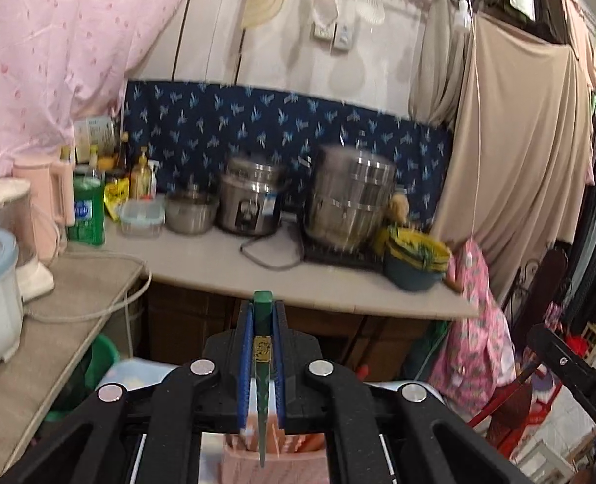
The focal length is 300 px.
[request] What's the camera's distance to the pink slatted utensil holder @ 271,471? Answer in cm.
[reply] 28.3 cm.
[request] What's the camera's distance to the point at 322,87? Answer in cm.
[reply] 120.2 cm.
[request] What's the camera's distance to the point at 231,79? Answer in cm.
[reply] 114.3 cm.
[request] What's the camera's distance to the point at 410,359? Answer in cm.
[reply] 114.3 cm.
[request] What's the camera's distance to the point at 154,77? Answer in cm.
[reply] 108.1 cm.
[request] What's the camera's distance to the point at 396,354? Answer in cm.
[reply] 107.5 cm.
